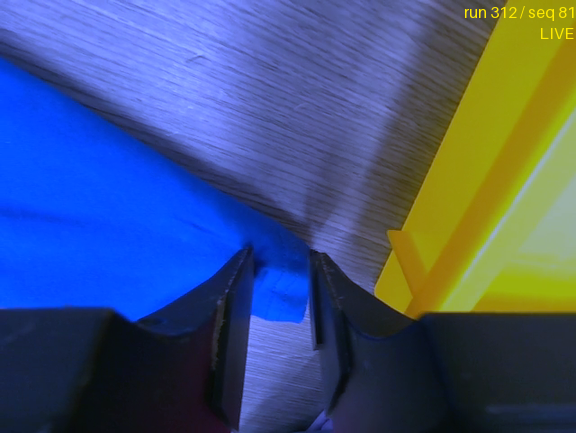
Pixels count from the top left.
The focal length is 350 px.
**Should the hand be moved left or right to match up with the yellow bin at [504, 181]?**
right

